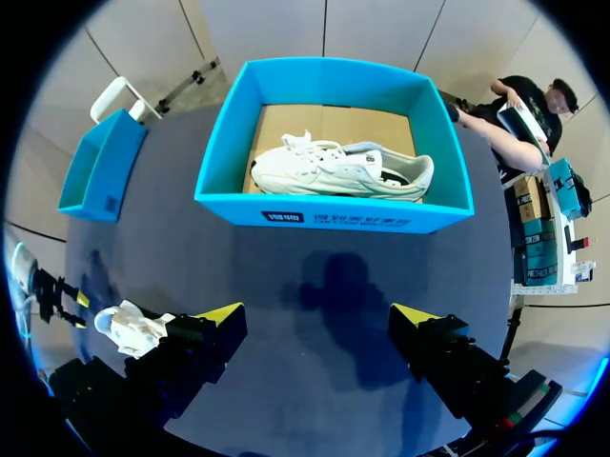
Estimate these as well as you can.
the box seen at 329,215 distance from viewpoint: 26 centimetres.
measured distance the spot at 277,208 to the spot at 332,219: 8 centimetres.
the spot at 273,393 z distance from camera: 29 centimetres.
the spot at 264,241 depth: 34 centimetres.
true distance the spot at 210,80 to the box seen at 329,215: 229 centimetres.
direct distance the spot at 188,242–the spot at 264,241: 17 centimetres.
